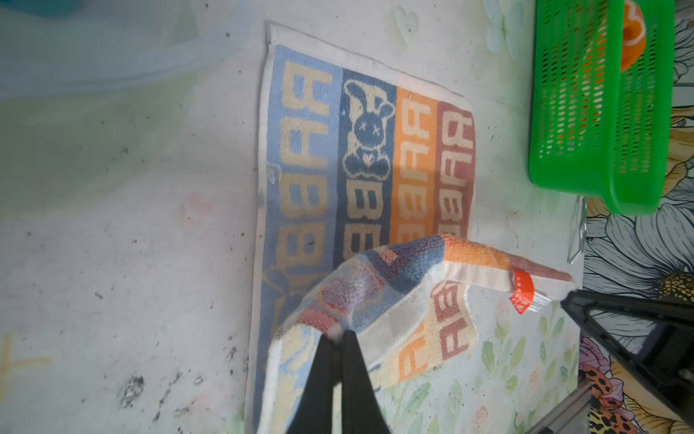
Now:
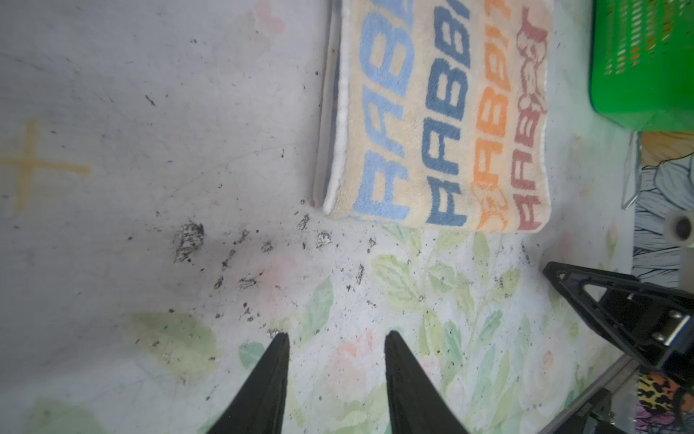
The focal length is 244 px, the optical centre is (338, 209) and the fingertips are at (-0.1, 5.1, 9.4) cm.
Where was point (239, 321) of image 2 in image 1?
out of view
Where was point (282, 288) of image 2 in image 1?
[212, 409]
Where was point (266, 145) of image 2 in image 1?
[197, 303]
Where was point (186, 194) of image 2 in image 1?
[129, 357]
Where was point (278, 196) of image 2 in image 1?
[208, 339]
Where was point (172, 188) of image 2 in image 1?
[117, 355]
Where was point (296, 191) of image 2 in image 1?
[224, 331]
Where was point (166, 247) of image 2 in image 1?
[112, 400]
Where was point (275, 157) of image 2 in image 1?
[205, 310]
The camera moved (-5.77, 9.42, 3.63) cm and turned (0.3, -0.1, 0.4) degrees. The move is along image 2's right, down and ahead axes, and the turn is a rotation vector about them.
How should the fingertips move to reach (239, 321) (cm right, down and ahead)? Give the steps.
In image 1: out of view, so can't triangulate
Estimated depth ≈ 12.8 cm
Right of the camera ≈ -5.2 cm
Down from the camera ≈ 5.5 cm
Offset = (right, down, depth) − fingertips = (-5.2, 5.5, 12.8) − (-0.1, 5.1, 9.4) = (-5.1, 0.4, 3.4) cm
If I closed now, would that point be between the fingertips? no
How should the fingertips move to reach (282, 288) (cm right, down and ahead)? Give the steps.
In image 1: (212, 409)
Lens distortion: small, but non-square pixels can throw off triangulation
Estimated depth ≈ 13.9 cm
Right of the camera ≈ -3.2 cm
Down from the camera ≈ 4.2 cm
Offset = (right, down, depth) − fingertips = (-3.2, 4.2, 13.9) − (-0.1, 5.1, 9.4) = (-3.1, -0.9, 4.5) cm
If I closed now, would that point be between the fingertips? no
